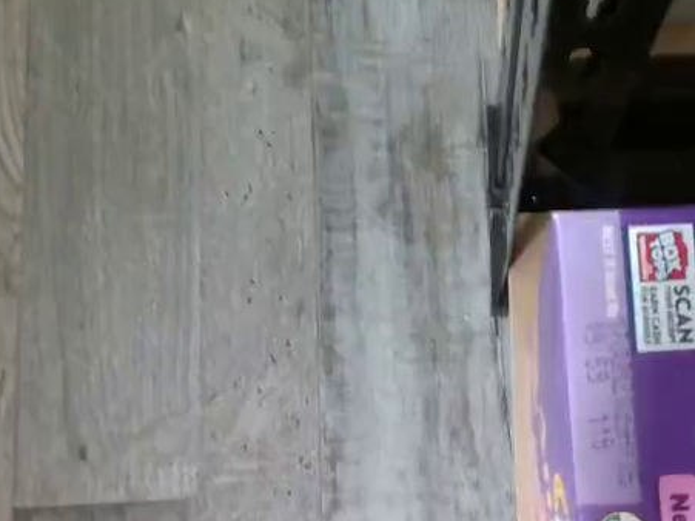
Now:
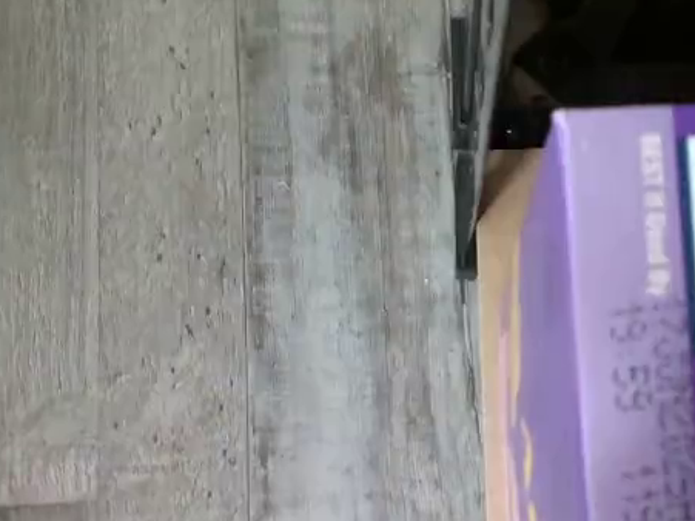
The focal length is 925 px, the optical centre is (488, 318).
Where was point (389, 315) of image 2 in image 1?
[435, 345]
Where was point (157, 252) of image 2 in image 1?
[248, 294]
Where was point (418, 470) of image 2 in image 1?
[460, 475]
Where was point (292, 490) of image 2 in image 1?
[355, 491]
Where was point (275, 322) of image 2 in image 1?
[342, 352]
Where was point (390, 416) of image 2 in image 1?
[436, 430]
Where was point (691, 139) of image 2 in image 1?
[630, 228]
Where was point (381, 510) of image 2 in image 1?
[429, 508]
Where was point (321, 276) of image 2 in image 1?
[380, 314]
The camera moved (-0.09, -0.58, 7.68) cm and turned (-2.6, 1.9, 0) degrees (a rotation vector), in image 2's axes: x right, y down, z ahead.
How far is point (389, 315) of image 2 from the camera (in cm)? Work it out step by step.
Same point in image 1: (435, 345)
Lens distortion: small
Without the rotation = (435, 345) rotated by (2.6, -1.9, 0) degrees = (404, 303)
Shift in x = 404 - 389 = 15 px
Pixels from centre = 404 - 488 = -84 px
Depth = (focal length * move right - pixels from centre * move ahead) / shift = (925 * (-0.09) - (-84) * 7.68) / 15 = (-83.25 - (-645.12)) / 15 = 561.87 / 15 = 37.5 cm
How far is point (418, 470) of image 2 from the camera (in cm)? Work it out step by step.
Same point in image 1: (460, 475)
Lens distortion: small
Without the rotation = (460, 475) rotated by (2.6, -1.9, 0) degrees = (430, 432)
Shift in y = 432 - 470 = -38 px
Pixels from centre = 432 - 318 = 114 px
Depth = (focal length * move down - pixels from centre * move ahead) / shift = (925 * (-0.58) - 114 * 7.68) / (-38) = (-536.5 - 875.52) / (-38) = -1412.02 / (-38) = 37.2 cm
